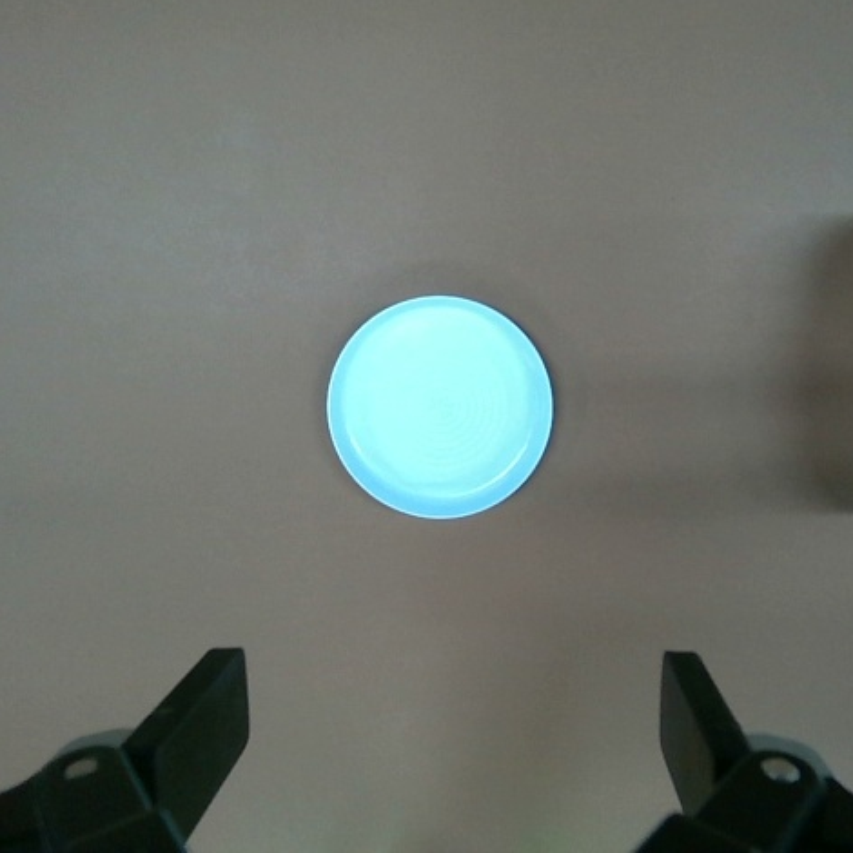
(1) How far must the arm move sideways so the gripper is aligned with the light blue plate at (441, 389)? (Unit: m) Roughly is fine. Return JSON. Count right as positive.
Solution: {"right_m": -0.04}
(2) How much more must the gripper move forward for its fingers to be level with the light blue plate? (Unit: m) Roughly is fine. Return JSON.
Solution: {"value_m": 0.43}
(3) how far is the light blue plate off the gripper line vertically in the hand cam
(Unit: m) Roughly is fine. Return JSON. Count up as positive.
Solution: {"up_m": 0.05}
